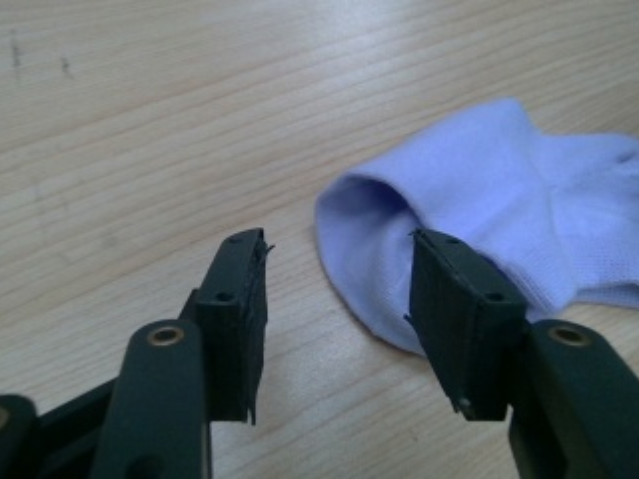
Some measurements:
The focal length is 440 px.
Q: Need depth of the sock near <510, 214> from the camera. No need to be exact.
A: The sock near <510, 214> sits about 14cm away.
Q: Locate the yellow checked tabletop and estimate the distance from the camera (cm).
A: The camera can't see the yellow checked tabletop from here.
